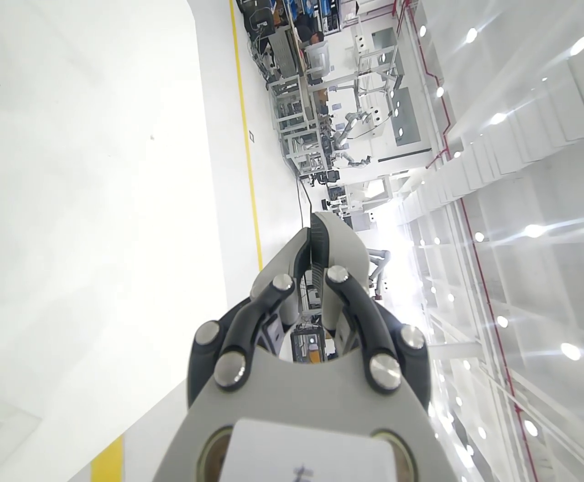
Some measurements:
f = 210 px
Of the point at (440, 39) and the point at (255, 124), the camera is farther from the point at (440, 39).
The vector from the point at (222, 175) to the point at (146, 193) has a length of 1.66 metres.
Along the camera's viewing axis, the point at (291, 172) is 4.52 metres out.
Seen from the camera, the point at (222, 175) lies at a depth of 1.90 metres.
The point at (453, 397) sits 5.36 metres from the camera.
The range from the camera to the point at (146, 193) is 0.38 metres.
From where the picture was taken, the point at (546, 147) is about 2.81 metres away.
